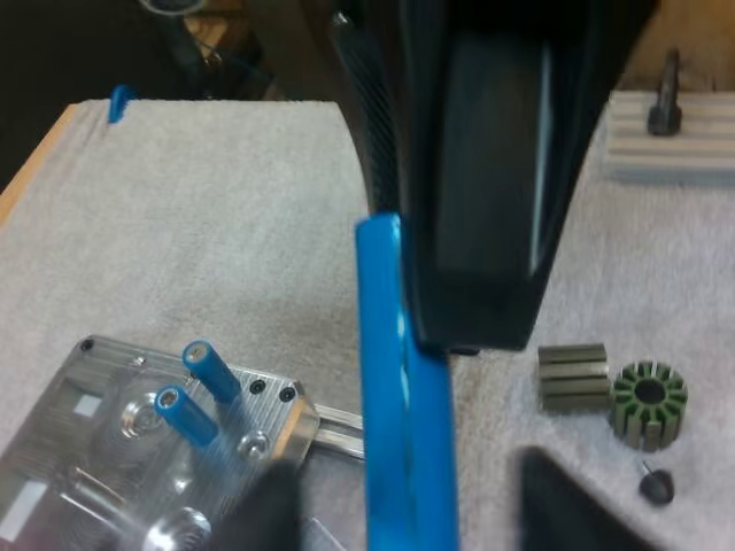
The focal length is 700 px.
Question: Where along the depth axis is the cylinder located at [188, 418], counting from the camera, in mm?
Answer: Approximately 403 mm

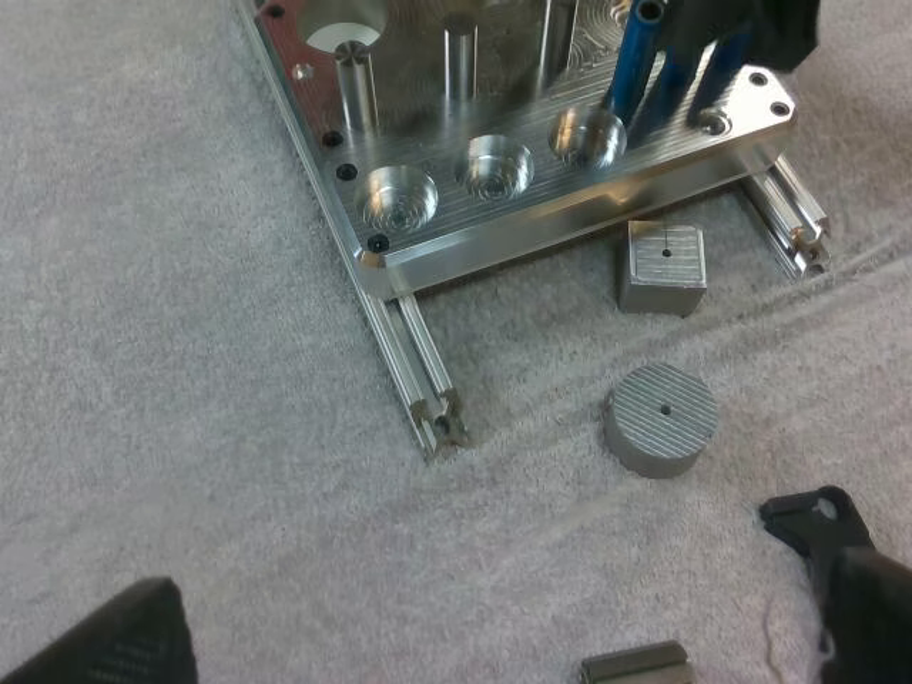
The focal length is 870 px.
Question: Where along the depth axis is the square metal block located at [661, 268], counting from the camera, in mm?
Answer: Approximately 443 mm

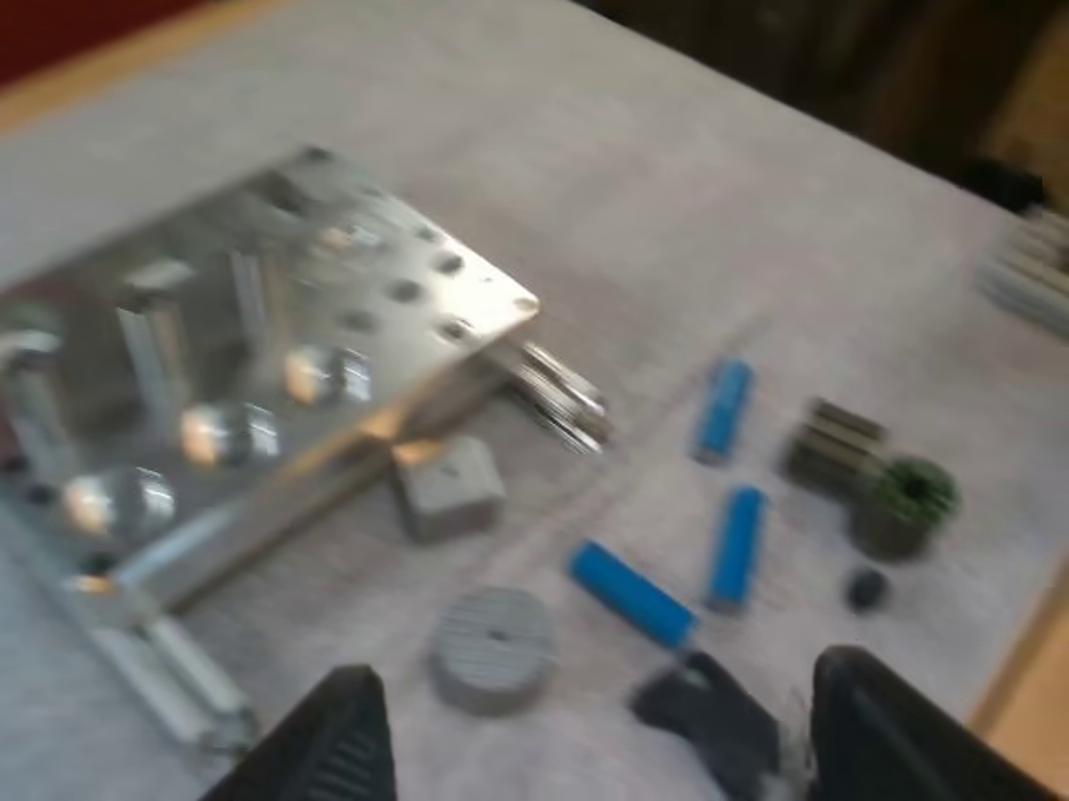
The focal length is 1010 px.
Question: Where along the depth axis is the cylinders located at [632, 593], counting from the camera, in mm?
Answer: Approximately 453 mm

